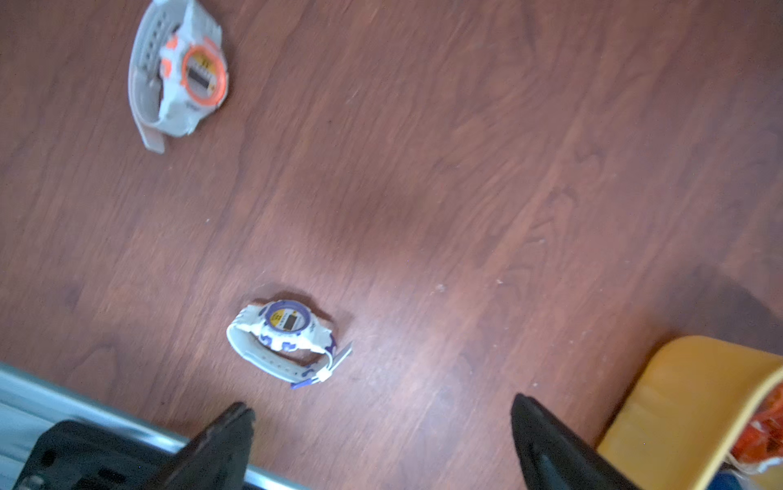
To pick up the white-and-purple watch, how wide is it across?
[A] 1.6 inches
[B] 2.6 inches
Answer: [B] 2.6 inches
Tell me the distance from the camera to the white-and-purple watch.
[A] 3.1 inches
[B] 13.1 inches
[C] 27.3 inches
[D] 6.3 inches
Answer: [D] 6.3 inches
